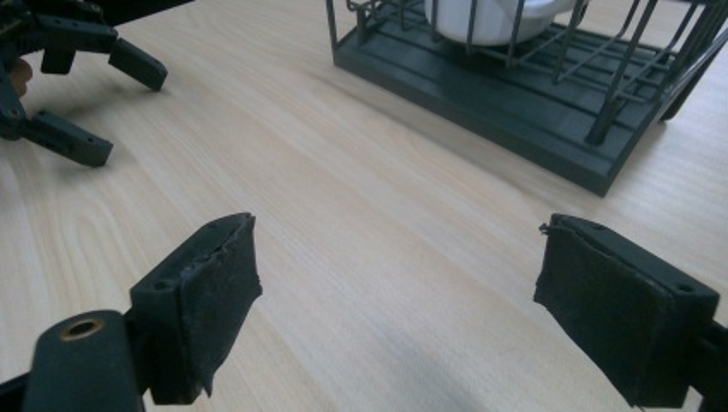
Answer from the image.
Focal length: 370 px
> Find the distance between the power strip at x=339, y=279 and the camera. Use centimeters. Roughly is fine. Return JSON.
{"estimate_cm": null}
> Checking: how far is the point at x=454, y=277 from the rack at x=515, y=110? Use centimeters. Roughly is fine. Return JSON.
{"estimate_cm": 12}
